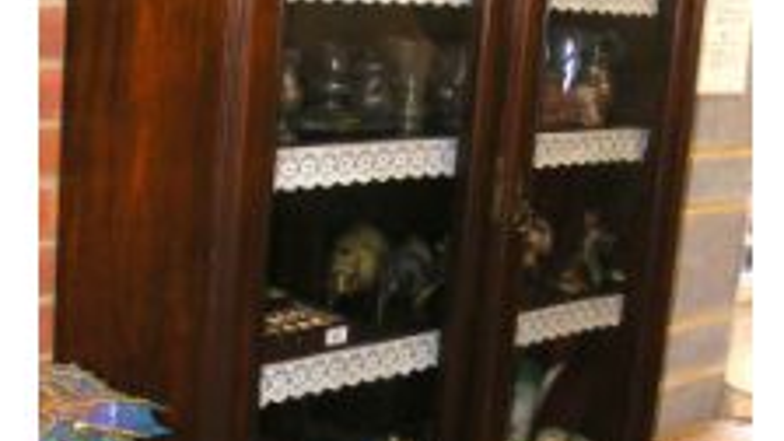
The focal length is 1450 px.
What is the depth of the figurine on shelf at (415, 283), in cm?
198.2
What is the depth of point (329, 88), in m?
1.78
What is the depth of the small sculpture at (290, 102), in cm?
171.1
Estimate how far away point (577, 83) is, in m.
2.12
